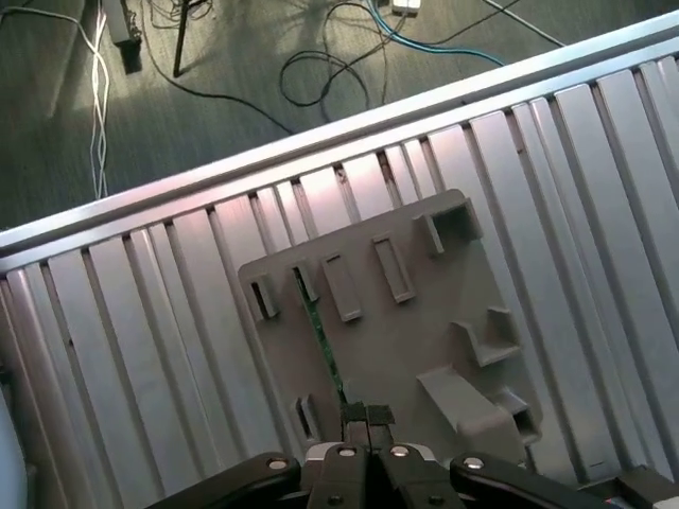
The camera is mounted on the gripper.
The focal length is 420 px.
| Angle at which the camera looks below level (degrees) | 88 deg |
